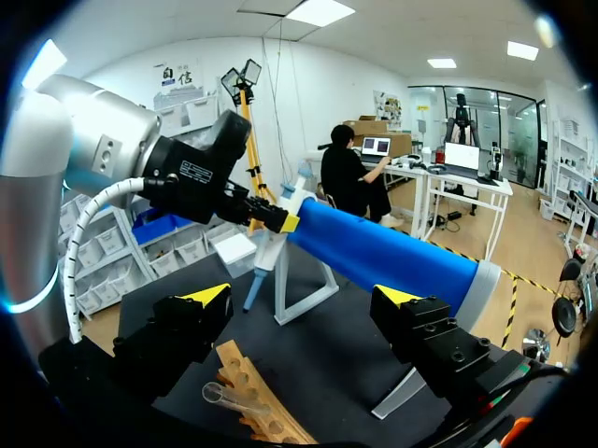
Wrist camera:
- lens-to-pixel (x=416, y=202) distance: 1.52 meters
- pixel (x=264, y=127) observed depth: 2.30 meters
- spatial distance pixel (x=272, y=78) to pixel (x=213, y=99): 1.13 meters
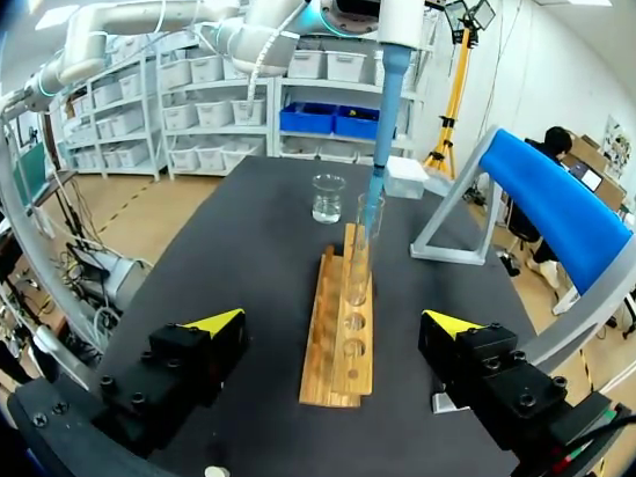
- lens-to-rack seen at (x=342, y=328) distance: 0.23 meters
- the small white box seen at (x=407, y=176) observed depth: 0.57 meters
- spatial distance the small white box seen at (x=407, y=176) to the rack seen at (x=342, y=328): 0.46 meters
